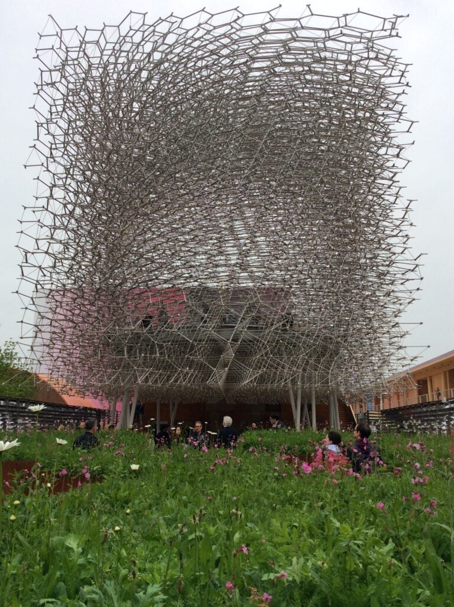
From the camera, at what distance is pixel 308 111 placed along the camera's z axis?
24.4m

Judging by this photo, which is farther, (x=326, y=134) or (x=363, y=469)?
(x=326, y=134)

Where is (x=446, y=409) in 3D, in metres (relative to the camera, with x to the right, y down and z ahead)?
(8.58, 4.16, 21.22)

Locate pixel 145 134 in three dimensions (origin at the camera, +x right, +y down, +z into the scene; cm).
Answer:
(-359, -745, 2391)

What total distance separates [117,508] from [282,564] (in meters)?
2.04

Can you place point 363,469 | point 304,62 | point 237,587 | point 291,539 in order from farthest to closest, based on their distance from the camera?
point 304,62 > point 363,469 > point 291,539 > point 237,587

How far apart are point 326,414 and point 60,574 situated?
3800cm

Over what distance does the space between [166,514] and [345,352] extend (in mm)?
22518

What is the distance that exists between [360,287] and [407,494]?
68.0 ft

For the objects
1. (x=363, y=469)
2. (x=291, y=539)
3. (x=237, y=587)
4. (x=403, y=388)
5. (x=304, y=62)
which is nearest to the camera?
(x=237, y=587)

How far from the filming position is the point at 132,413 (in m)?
26.6

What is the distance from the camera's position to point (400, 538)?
321 cm

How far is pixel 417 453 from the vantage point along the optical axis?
6590mm

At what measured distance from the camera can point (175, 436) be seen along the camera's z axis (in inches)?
360

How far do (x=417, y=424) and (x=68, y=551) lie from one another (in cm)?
1360

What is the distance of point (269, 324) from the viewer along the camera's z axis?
907 inches

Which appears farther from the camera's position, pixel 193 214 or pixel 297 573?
pixel 193 214

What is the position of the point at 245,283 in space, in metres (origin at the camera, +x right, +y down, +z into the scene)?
(0.79, -0.90, 23.84)

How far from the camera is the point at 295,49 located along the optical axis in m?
22.0

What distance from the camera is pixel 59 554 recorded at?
2783mm

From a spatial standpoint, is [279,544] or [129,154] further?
[129,154]

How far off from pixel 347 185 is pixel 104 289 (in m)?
11.4

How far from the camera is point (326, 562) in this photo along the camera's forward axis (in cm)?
269
